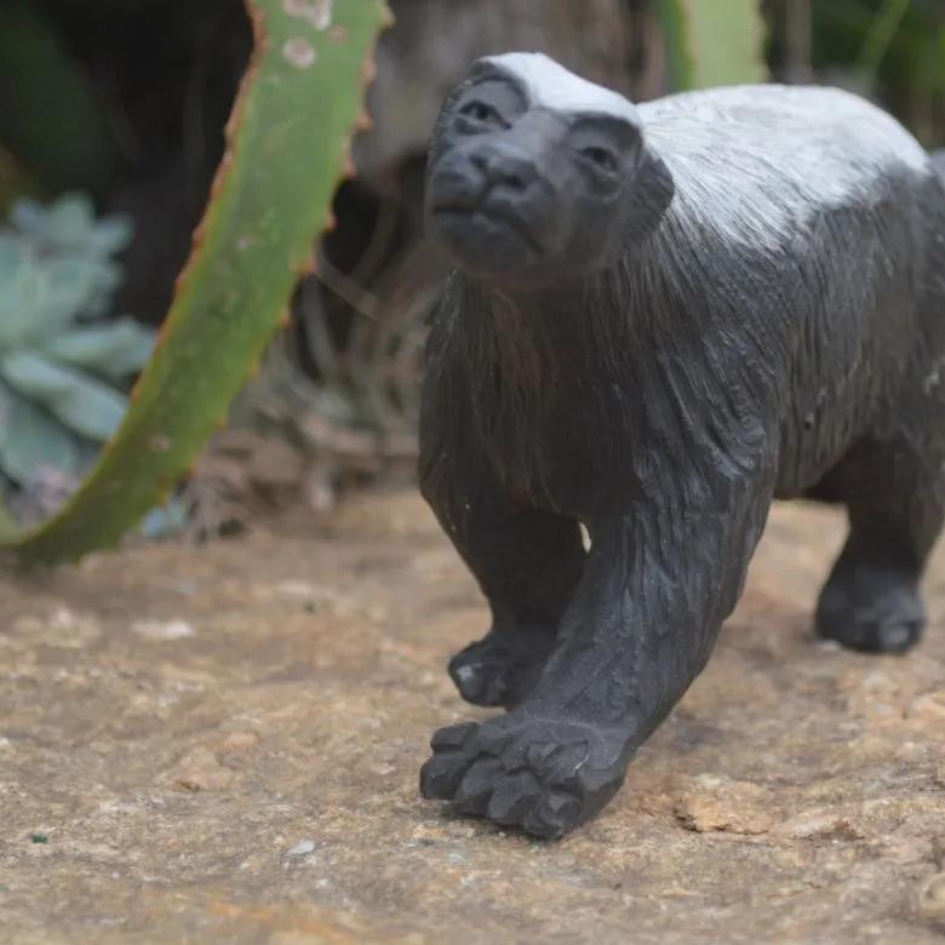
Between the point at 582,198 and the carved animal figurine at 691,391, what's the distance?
My estimate is 4.1 cm.
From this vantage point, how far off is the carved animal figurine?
39.6 cm, roughly.
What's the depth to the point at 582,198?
36.8 cm from the camera.
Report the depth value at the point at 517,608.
I'd say 43.3 cm.
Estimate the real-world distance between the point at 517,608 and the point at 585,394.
Roughly 5.3 cm in a straight line.
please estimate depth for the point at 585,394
About 39.4 cm from the camera.
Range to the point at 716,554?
It's roughly 39.8 cm from the lens.
